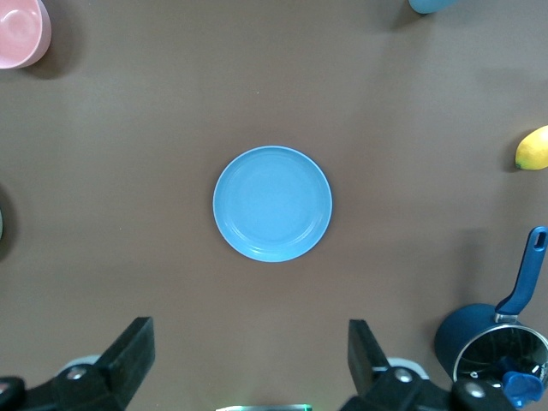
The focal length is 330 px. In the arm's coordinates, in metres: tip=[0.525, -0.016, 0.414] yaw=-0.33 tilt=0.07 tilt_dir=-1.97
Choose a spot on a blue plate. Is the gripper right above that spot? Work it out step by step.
Blue plate: pixel (272, 203)
Spot straight below the gripper: (268, 195)
Error right in the picture ≈ 0.006 m
Error up in the picture ≈ -0.013 m
Picture right, in the arm's axes = (cos(yaw), sin(yaw)) = (cos(-0.33), sin(-0.33)) = (0.946, -0.324)
Picture up, in the arm's axes = (-sin(yaw), cos(yaw)) = (0.324, 0.946)
Move = error right * picture right + error up * picture up = 0.006 * (0.946, -0.324) + (-0.013) * (0.324, 0.946) = (0.001, -0.014) m
Goal = tip + move = (0.525, -0.016) + (0.001, -0.014) = (0.526, -0.030) m
Length of the move = sqrt(0.001^2 + (-0.014)^2) = 0.014 m
Lined up (within 0.02 m)? 0.014 < 0.02, so yes
